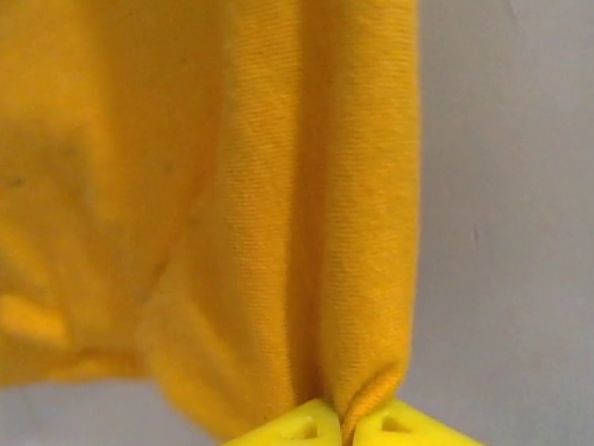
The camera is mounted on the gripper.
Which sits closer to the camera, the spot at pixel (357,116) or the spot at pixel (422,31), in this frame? Closer: the spot at pixel (357,116)
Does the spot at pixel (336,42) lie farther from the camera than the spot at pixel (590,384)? no
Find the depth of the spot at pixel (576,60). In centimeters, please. The spot at pixel (576,60) sits about 10.5 centimetres away.
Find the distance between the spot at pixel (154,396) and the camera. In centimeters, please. Maybe 20.2 centimetres.
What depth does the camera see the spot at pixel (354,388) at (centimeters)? 8.6 centimetres from the camera.
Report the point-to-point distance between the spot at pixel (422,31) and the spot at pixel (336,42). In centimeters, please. roughly 3.6 centimetres
